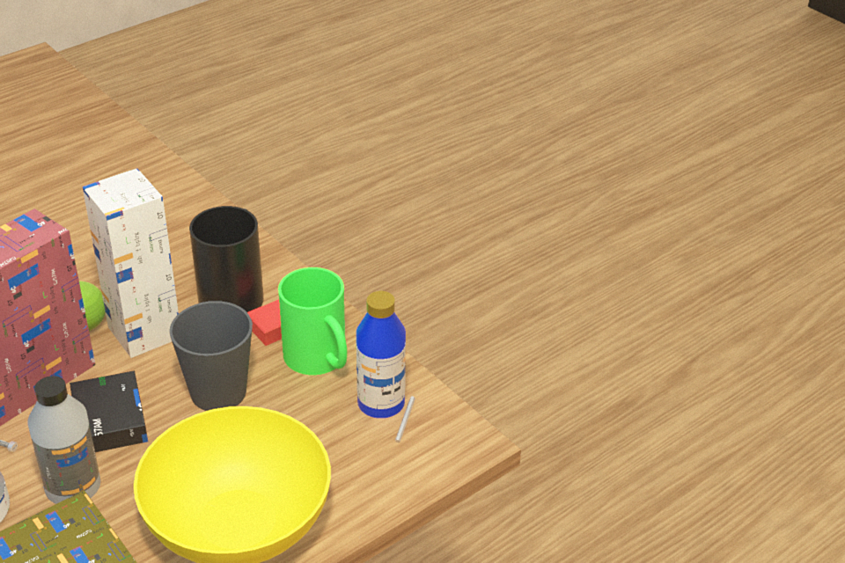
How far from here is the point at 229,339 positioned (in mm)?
1468

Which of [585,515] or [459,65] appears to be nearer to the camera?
[585,515]

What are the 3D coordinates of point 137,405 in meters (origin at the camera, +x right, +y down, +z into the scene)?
(-0.312, 0.137, 1.418)

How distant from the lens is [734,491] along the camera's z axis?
244.6 cm

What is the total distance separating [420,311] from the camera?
9.292 ft

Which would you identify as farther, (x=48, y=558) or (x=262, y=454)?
(x=262, y=454)

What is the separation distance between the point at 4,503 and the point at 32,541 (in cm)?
6.1

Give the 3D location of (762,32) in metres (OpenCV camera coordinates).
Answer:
(1.011, -0.742, 3.841)

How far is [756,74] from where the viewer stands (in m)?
3.650

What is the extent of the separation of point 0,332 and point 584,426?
1448 mm

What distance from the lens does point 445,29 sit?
12.536 ft

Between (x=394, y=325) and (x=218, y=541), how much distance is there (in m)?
0.289

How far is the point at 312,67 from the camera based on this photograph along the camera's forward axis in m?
3.638

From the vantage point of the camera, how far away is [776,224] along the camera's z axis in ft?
10.176

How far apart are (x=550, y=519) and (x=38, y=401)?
51.64 inches

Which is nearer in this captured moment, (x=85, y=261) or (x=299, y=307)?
(x=299, y=307)

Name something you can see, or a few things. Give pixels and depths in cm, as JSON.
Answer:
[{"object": "bottle", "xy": [62, 442], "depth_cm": 128.4}, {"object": "bowl", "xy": [232, 485], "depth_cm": 136.1}]

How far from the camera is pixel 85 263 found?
165.2 cm
